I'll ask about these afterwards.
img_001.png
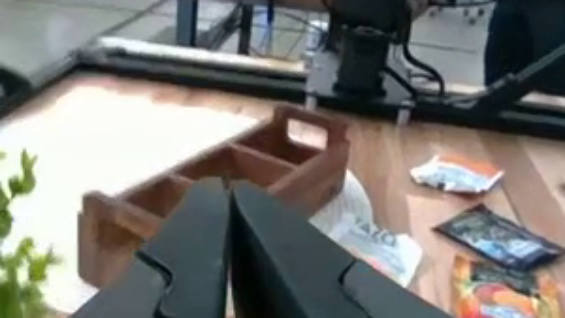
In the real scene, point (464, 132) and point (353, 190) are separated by 268 mm, point to point.
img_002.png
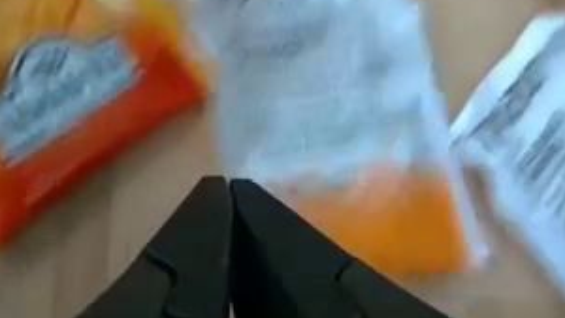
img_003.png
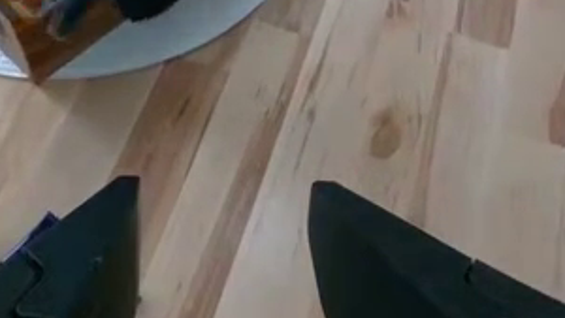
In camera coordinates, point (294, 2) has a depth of 449 mm.
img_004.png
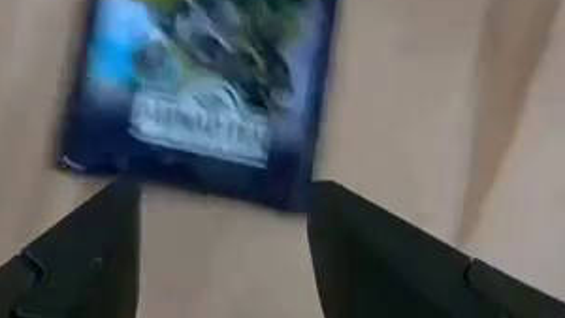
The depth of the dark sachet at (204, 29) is 144 mm.
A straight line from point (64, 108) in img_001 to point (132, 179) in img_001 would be 191 mm long.
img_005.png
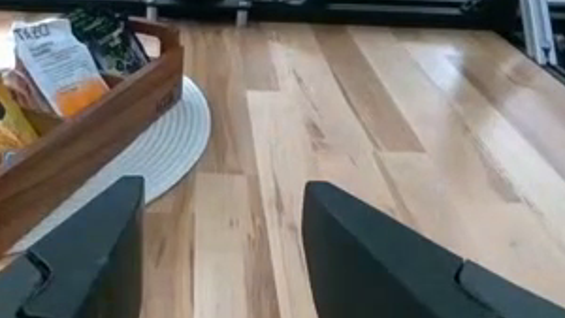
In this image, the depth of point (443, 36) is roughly 756 mm.
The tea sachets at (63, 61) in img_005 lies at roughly 400 mm from the camera.
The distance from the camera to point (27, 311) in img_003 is 59 mm.
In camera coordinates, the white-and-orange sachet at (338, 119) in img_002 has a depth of 146 mm.
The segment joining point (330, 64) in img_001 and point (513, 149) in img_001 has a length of 236 mm.
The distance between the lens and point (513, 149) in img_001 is 737 mm.
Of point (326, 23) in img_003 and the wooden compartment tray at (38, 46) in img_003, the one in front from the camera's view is the wooden compartment tray at (38, 46) in img_003.
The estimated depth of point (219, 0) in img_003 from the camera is 437 mm.
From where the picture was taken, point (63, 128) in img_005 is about 367 mm away.
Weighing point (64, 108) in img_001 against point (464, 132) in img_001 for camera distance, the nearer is point (64, 108) in img_001.
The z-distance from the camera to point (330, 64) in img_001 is 813 mm.
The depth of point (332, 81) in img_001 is 783 mm.
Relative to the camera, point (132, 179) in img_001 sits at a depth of 521 mm.
